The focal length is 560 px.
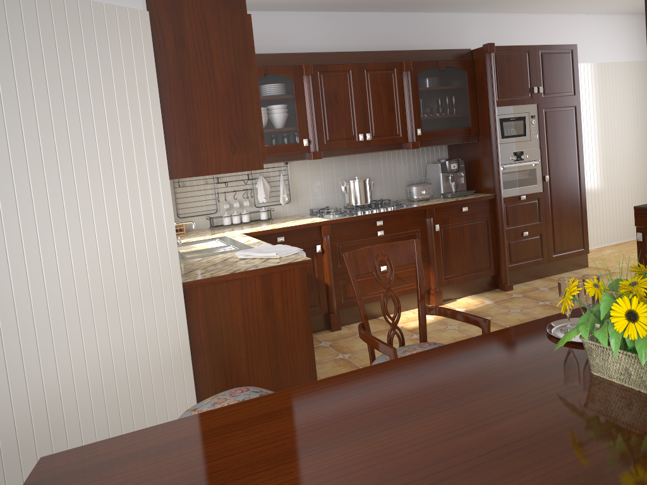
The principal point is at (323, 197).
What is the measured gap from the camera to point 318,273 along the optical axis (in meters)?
4.03

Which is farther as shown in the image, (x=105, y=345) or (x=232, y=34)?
(x=232, y=34)

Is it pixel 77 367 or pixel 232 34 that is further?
pixel 232 34

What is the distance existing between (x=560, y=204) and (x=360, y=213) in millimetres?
1986

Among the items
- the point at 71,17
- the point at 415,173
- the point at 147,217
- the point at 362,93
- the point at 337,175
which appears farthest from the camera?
the point at 415,173

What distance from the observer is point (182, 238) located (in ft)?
12.5

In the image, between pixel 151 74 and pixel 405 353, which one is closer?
pixel 405 353

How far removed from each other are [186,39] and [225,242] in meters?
1.39

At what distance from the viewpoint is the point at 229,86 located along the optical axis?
2.47 m

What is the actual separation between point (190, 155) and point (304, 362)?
1.10 m

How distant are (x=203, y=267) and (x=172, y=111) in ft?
2.53

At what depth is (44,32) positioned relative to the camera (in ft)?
6.19

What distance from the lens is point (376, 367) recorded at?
1.42m

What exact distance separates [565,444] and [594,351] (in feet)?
1.03

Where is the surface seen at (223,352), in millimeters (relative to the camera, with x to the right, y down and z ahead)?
(-446, 689, 2485)

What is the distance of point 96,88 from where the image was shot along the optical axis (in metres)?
2.04

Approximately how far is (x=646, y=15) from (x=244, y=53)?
8.03ft

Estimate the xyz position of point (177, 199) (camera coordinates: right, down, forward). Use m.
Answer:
(-1.09, 0.01, 4.18)

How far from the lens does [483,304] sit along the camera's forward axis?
4356 millimetres

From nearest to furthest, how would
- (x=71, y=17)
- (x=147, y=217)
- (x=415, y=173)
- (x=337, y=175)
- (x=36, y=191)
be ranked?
(x=36, y=191) < (x=71, y=17) < (x=147, y=217) < (x=337, y=175) < (x=415, y=173)

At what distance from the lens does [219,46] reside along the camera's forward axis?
2445mm

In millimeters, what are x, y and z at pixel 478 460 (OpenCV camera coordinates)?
(270, 457, 970)

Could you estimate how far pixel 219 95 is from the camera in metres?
2.45
